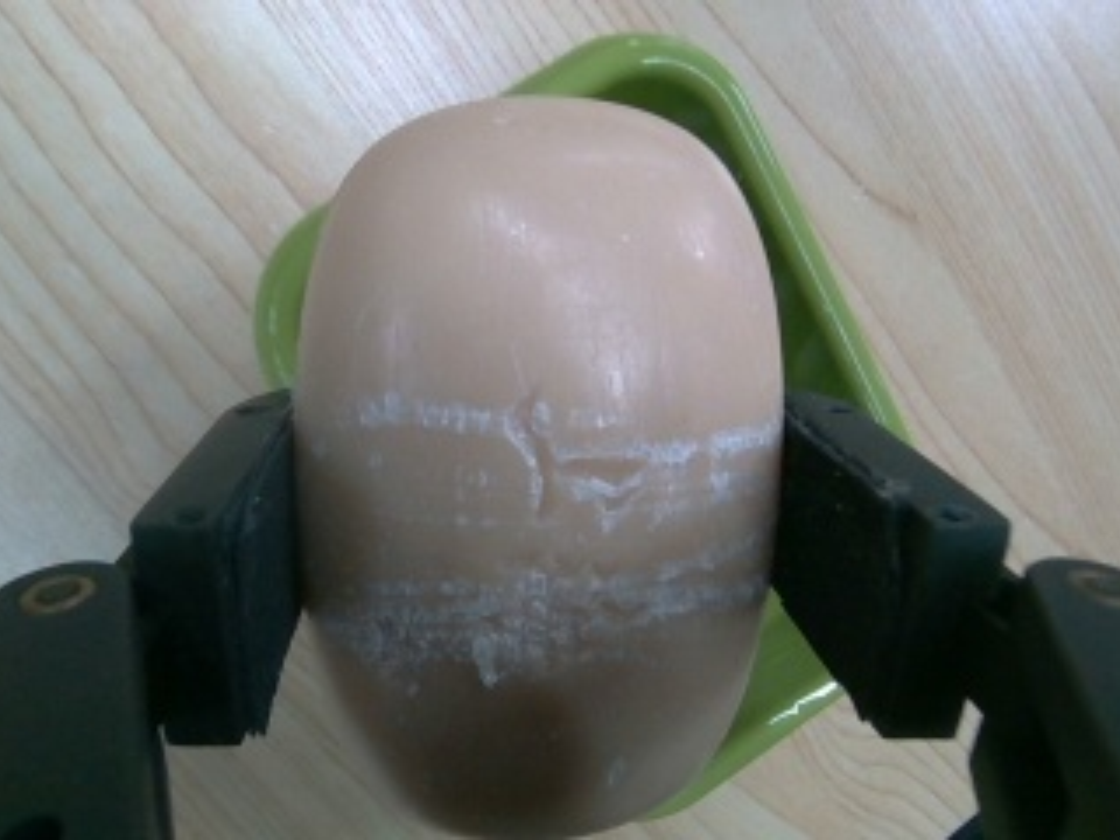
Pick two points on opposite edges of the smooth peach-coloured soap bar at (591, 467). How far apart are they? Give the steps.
Physical size ≈ 5.1 cm
Endpoints: (299, 467), (775, 467)
Apparent size = 775 − 299 = 476 px
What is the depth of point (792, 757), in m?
0.200
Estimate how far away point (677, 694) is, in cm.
8.0
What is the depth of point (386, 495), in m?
0.075
